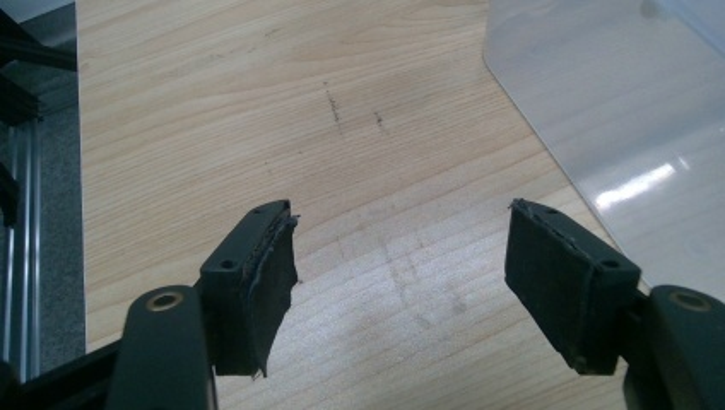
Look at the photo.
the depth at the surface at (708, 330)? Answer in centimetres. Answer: approx. 5.7 cm
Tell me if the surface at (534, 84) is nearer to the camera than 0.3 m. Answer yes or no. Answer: yes
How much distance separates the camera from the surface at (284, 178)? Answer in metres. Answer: approx. 0.193 m
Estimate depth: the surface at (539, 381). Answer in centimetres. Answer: approx. 14.2 cm
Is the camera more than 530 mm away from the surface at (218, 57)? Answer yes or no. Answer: no
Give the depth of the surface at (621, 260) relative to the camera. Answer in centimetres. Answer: approx. 7.1 cm
